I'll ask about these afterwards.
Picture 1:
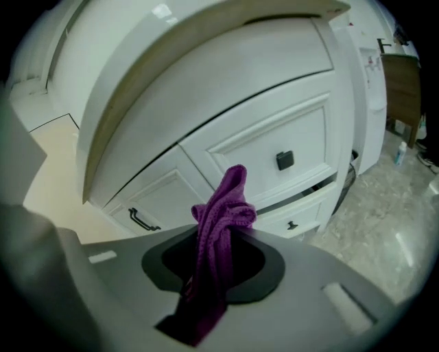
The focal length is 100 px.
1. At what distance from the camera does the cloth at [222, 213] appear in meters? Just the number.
0.09
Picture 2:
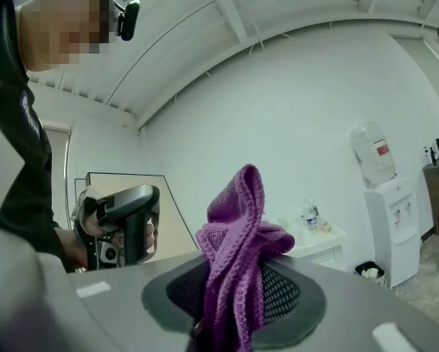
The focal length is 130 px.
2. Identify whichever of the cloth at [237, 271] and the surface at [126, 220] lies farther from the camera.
surface at [126, 220]
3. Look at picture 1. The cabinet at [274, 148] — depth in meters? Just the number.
0.16
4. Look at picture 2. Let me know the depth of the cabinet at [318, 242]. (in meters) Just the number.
0.50
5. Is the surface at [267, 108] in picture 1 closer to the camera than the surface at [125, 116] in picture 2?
yes
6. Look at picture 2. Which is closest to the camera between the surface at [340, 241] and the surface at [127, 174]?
surface at [340, 241]
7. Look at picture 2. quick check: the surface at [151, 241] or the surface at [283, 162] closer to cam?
surface at [151, 241]
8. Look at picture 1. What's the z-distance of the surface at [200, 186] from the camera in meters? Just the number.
0.20
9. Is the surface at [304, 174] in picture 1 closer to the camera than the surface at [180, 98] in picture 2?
yes
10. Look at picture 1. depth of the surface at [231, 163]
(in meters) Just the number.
0.17
